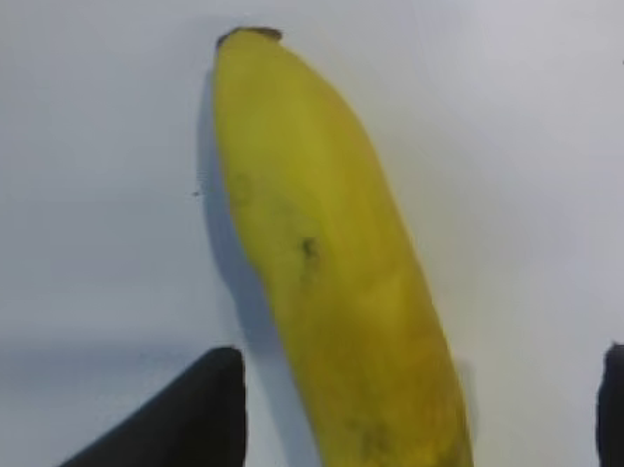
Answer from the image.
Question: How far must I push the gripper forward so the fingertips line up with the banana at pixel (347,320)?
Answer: 2 centimeters in the pointing direction.

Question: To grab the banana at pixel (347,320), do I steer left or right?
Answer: Pretty sure it's left.

